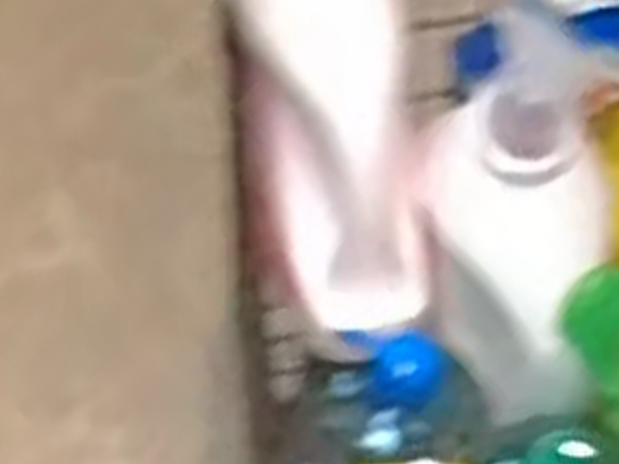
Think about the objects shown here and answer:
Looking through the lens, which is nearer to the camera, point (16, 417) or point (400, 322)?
point (400, 322)

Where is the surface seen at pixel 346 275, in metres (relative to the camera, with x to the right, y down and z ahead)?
(0.021, 0.024, 0.949)

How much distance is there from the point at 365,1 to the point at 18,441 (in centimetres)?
84.0

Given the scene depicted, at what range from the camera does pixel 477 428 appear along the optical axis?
98.7 centimetres

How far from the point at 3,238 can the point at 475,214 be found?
98.0 cm

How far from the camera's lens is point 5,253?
6.040 ft

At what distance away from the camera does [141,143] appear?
182.9cm

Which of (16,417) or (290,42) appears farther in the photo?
(16,417)

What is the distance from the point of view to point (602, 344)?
2.712 feet

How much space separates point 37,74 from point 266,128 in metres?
1.246

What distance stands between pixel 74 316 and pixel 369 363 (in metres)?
0.987

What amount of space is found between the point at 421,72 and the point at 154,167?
79.3 centimetres

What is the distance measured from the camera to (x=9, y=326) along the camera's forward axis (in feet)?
6.140

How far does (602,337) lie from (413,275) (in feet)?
0.495

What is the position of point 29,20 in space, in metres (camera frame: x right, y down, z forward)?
(-0.349, -0.264, 2.136)

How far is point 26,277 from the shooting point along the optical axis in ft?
6.100

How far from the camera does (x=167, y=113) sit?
181.3 centimetres

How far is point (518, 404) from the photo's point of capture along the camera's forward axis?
38.91 inches

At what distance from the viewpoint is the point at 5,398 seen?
1.647 m

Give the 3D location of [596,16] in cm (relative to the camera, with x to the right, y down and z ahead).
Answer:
(15.1, -11.3, 88.1)
